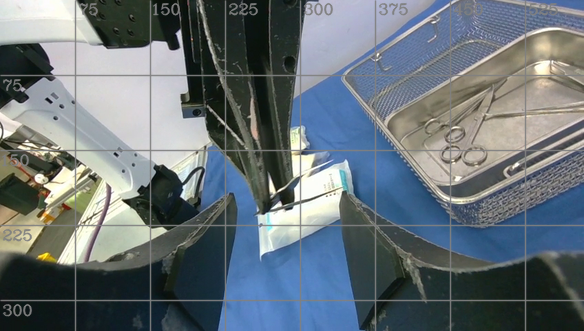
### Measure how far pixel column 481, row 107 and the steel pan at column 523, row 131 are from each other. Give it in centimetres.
Approximately 6.6 cm

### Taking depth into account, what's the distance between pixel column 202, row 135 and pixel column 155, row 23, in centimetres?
Approximately 61.9 cm

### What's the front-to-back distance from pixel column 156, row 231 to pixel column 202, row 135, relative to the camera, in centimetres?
Approximately 17.2 cm

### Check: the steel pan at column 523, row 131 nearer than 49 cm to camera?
Yes

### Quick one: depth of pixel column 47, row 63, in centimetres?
Approximately 38.1 cm

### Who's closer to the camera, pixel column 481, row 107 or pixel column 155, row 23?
Pixel column 155, row 23

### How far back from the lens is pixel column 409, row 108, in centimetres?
Approximately 41.5 cm

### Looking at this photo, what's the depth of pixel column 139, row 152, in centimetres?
Approximately 82.6 cm

